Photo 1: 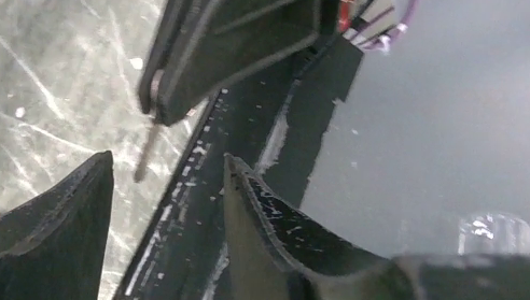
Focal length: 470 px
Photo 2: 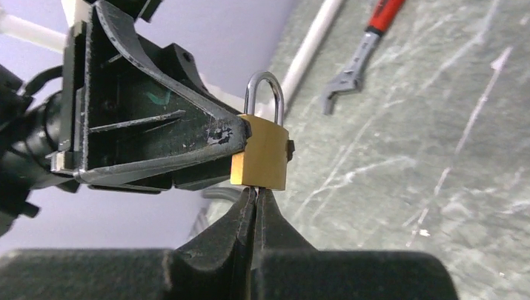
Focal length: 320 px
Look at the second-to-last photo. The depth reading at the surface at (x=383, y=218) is 500 mm.
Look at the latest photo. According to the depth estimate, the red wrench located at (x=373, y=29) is 416 mm from the camera.
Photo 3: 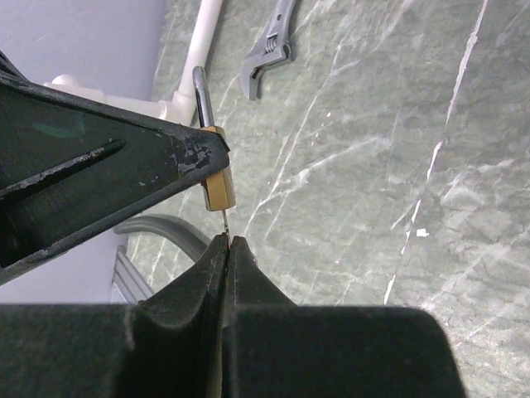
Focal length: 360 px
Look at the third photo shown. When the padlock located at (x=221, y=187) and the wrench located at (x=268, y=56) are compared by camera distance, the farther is the wrench.
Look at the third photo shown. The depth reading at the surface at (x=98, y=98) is 408 mm.
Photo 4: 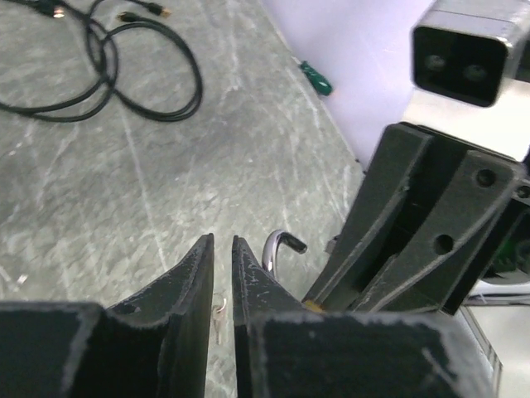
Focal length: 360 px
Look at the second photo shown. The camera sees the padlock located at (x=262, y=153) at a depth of 141 mm.
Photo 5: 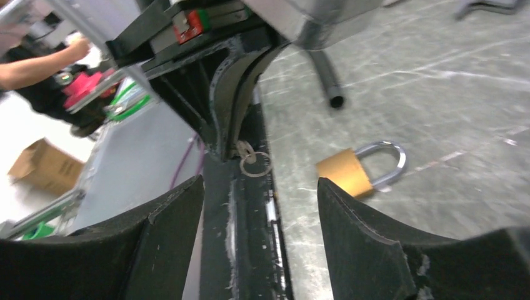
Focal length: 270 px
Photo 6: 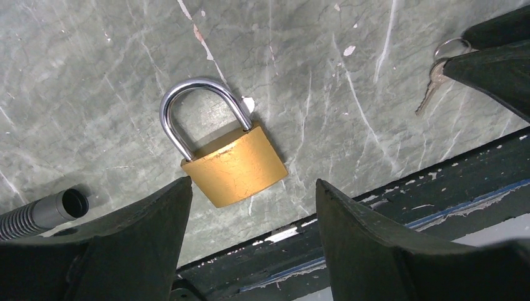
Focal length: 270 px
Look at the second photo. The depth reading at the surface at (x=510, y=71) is 263 mm.
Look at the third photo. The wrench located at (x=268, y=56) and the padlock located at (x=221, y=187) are 266 mm apart.
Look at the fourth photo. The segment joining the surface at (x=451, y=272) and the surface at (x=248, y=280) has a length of 125 mm.
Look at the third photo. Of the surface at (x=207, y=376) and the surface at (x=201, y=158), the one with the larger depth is the surface at (x=201, y=158).
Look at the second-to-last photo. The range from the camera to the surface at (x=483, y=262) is 38 mm.
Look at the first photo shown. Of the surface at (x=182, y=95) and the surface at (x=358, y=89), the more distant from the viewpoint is the surface at (x=358, y=89).
